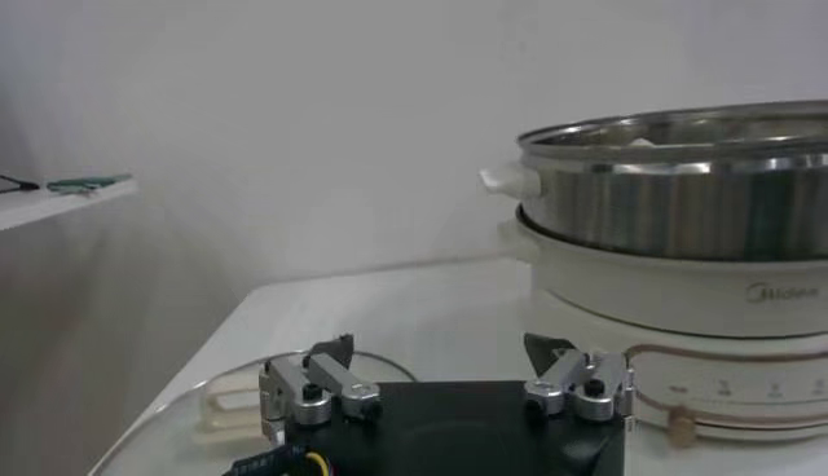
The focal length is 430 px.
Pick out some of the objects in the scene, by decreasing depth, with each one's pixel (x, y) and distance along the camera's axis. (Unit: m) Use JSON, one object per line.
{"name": "green object", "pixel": [82, 185], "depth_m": 0.501}
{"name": "white electric cooker", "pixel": [692, 246], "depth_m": 0.264}
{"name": "stainless steel steamer pot", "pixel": [741, 183], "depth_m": 0.244}

